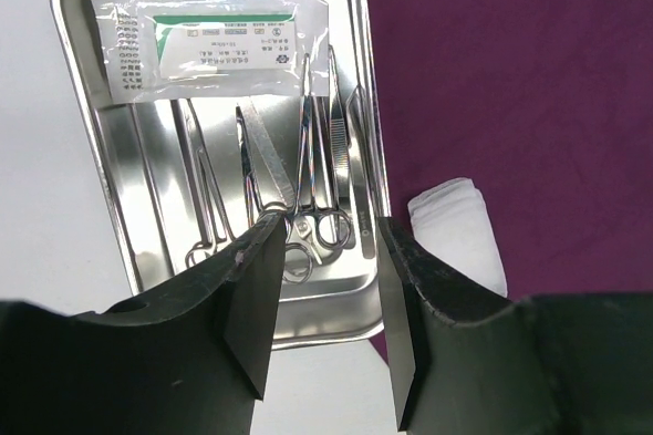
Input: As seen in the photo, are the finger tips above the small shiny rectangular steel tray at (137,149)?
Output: No.
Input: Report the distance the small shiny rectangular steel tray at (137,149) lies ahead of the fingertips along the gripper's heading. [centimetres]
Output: 10.6 cm.
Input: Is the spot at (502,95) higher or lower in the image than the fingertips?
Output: Higher.
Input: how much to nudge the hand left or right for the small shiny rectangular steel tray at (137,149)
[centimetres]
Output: Left by 12.8 cm.
